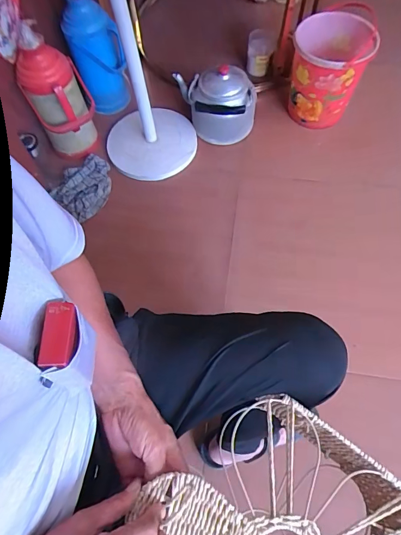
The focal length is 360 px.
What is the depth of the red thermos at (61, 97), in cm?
104.2
